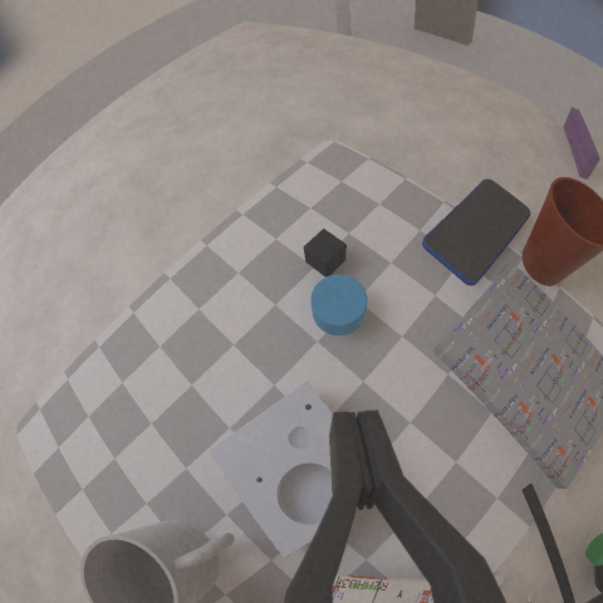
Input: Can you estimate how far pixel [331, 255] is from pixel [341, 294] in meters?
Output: 0.040 m
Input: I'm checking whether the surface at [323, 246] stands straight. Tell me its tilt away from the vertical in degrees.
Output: 90°
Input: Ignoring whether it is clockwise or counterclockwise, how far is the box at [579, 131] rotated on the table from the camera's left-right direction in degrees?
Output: 71°
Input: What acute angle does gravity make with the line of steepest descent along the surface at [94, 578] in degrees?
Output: 0°
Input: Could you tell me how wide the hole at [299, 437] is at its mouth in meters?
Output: 0.017 m
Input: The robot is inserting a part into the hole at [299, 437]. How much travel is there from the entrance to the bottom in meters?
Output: 0.004 m
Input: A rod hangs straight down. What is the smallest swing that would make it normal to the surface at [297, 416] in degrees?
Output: 0°
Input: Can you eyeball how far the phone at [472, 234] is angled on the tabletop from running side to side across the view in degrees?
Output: 41°
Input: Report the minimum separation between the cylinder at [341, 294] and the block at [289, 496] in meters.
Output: 0.054 m
